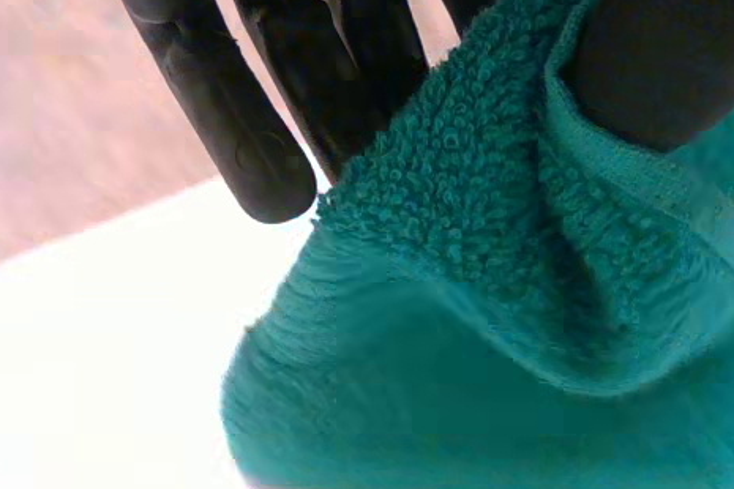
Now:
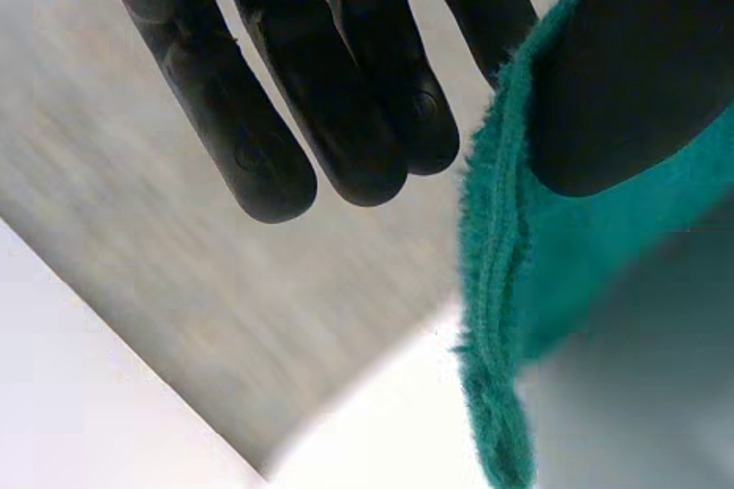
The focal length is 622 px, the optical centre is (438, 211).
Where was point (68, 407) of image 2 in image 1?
out of view
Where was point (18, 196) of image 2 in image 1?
out of view
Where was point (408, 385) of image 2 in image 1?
[47, 272]
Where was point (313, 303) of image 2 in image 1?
out of view
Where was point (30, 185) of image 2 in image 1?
out of view
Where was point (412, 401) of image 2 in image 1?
[37, 287]
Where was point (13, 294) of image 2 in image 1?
out of view
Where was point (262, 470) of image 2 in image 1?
out of view
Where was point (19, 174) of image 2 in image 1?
out of view
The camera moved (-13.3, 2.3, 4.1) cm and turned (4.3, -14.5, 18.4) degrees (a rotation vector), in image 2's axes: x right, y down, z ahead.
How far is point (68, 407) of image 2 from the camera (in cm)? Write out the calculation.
Same point in image 1: out of view, so can't triangulate
Estimated depth ~ 50.0 cm
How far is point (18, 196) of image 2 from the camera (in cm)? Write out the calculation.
Same point in image 1: out of view, so can't triangulate
Estimated depth ~ 58.2 cm
